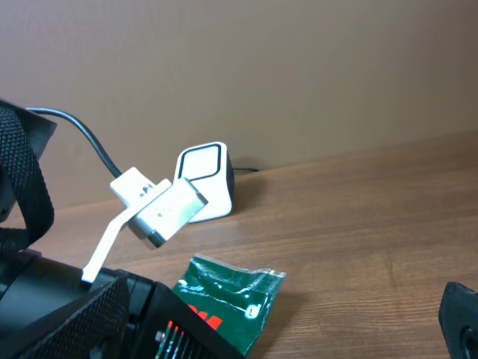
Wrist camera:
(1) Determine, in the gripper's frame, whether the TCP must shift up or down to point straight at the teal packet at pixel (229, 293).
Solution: down
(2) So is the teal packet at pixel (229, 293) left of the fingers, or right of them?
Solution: left
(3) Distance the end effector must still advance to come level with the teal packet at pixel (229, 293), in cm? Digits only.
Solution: 18.2
